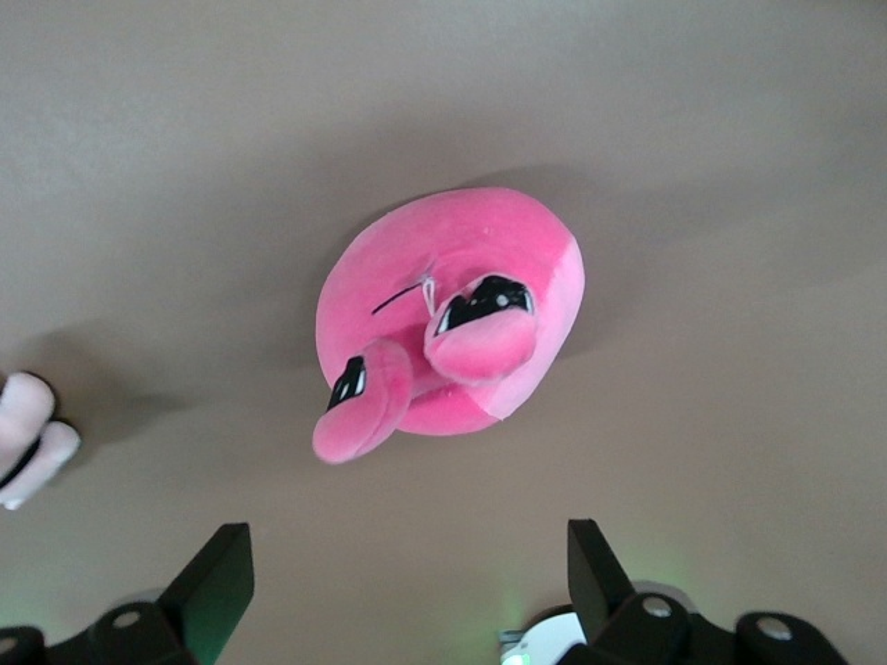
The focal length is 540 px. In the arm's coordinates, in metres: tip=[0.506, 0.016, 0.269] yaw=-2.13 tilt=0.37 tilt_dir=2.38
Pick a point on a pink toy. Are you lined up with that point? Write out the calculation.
Pink toy: pixel (448, 308)
Going straight down, the gripper lands at: (436, 372)
Error right in the image ≈ 0.004 m
Error up in the image ≈ 0.022 m
Image right, in the arm's axes = (cos(yaw), sin(yaw)) = (cos(-2.13), sin(-2.13)) = (-0.531, -0.848)
Image up, in the arm's axes = (-sin(yaw), cos(yaw)) = (0.848, -0.531)
Move = error right · image right + error up · image up = 0.004 · (-0.531, -0.848) + 0.022 · (0.848, -0.531) = (0.017, -0.015) m
Goal = tip + move = (0.506, 0.016) + (0.017, -0.015) = (0.523, 0.001) m
Distance to move = √(0.017² + (-0.015)²) = 0.023 m
Lined up (within 0.02 m)? 0.023 ≥ 0.02, so no
